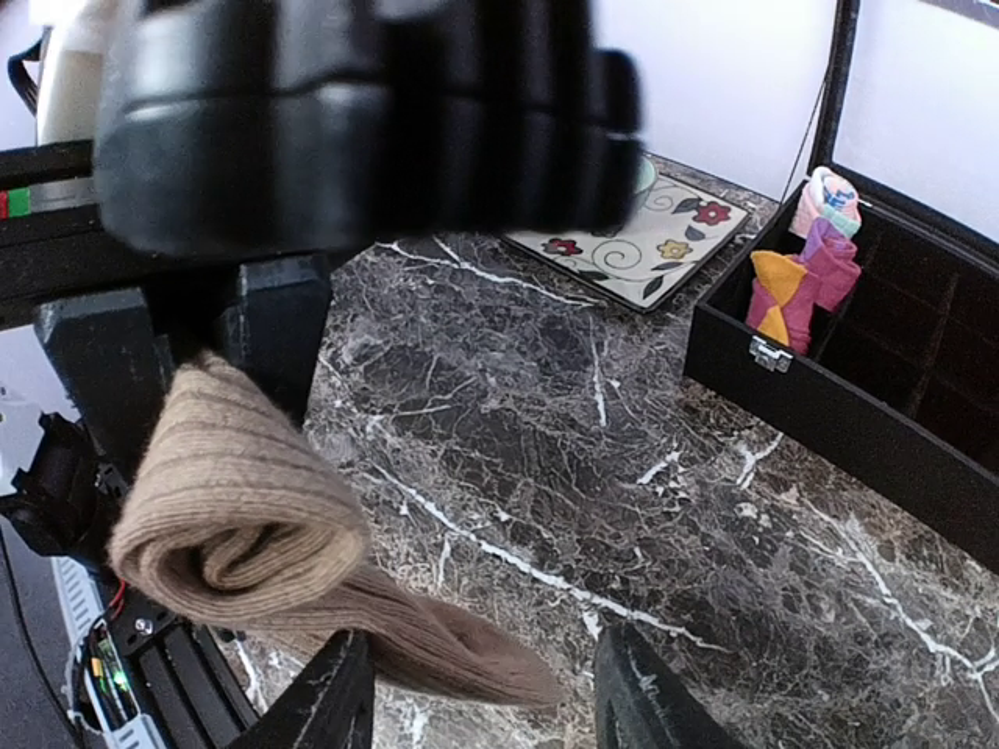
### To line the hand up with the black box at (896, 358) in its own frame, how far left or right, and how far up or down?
30.8 cm right, 3.9 cm down

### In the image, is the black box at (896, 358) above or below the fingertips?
Above

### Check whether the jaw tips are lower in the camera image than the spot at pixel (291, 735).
No

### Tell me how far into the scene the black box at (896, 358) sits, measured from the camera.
About 31.9 cm

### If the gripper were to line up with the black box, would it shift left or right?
Right

